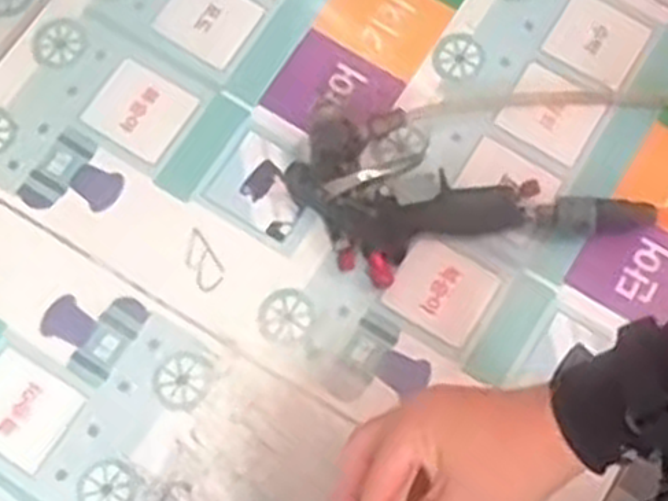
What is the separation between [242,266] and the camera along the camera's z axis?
0.773 meters

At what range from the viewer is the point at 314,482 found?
733 millimetres

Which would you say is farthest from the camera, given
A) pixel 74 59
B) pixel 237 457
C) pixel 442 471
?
pixel 74 59

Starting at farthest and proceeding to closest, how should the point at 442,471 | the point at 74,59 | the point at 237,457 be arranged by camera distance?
the point at 74,59 > the point at 237,457 > the point at 442,471

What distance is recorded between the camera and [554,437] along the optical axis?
53.9 cm

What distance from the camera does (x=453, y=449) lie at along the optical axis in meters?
0.563

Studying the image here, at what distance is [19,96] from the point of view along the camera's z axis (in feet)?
2.685

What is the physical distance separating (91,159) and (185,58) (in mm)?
102

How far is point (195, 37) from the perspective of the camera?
0.817 meters

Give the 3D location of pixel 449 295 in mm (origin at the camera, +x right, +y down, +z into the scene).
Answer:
(81, 32, 755)

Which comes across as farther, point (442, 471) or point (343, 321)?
point (343, 321)

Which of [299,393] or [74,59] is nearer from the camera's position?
[299,393]

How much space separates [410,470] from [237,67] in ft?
1.192

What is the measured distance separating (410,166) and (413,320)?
0.114 metres

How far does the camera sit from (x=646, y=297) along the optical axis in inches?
29.31

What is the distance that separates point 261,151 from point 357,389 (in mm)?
188

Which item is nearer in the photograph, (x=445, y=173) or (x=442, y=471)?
(x=442, y=471)

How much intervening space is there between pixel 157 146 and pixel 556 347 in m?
0.323

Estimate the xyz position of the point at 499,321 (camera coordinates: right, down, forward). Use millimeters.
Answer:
(117, 50, 752)

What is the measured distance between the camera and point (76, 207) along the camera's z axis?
79.1 centimetres

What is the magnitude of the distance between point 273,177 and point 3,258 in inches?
7.72

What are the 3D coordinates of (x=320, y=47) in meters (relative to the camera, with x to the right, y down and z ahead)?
(-0.010, -0.154, 0.815)

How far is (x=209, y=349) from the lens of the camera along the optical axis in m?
0.759
